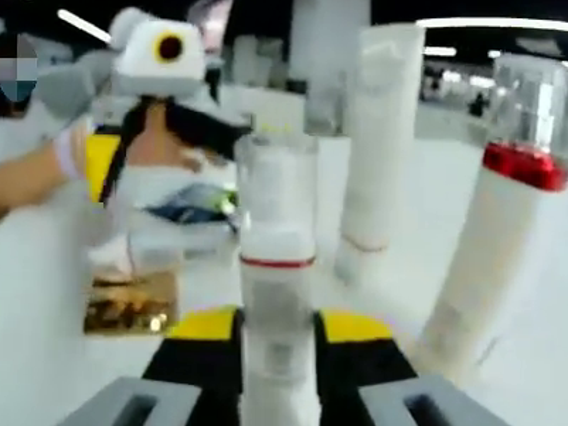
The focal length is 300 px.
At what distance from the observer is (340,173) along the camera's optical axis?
0.497 metres

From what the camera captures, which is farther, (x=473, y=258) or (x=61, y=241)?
(x=61, y=241)

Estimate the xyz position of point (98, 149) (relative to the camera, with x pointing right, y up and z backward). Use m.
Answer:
(-0.112, 0.036, -0.154)

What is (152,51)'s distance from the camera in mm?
198

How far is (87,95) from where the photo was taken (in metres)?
1.096

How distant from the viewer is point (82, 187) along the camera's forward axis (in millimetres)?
364

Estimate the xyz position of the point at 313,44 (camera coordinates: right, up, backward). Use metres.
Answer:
(0.454, 2.493, -3.969)

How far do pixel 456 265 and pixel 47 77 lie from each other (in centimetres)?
149.2

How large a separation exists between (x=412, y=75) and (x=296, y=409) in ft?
0.655

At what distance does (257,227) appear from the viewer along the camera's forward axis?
3.98 inches

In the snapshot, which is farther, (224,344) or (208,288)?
(208,288)

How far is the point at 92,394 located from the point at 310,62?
468.2cm

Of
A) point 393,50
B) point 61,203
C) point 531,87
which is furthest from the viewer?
point 61,203

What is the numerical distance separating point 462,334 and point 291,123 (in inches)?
84.28

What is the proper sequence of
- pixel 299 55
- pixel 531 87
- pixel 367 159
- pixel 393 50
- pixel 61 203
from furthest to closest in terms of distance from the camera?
pixel 299 55, pixel 61 203, pixel 367 159, pixel 393 50, pixel 531 87

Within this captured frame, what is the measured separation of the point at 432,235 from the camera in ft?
1.023

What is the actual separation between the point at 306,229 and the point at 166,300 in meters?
0.143

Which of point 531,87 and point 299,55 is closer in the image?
point 531,87

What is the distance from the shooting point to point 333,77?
4.215 metres

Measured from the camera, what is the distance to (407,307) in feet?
0.684

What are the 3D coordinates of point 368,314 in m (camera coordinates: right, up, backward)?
(0.061, -0.074, -0.203)

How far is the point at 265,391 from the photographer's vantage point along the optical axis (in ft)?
0.474

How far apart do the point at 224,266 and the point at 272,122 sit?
2004 mm
